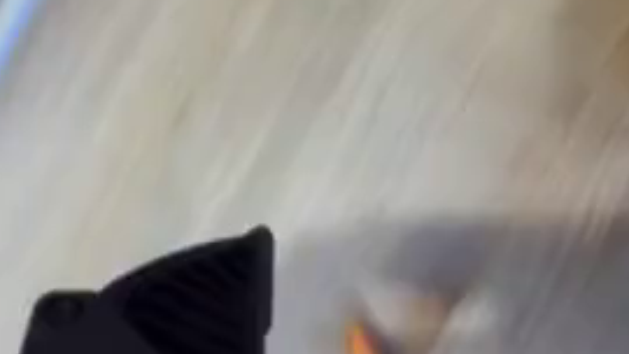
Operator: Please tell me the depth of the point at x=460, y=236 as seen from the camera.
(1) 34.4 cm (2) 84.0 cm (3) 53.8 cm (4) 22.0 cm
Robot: 1
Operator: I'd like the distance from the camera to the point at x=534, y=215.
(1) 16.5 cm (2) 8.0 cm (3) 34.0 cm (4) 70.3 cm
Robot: 3
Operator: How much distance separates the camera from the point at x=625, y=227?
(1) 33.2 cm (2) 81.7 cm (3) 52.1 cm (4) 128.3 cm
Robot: 1
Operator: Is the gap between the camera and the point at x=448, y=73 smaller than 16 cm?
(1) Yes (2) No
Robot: 2
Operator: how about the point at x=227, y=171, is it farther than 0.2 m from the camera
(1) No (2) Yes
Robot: 2
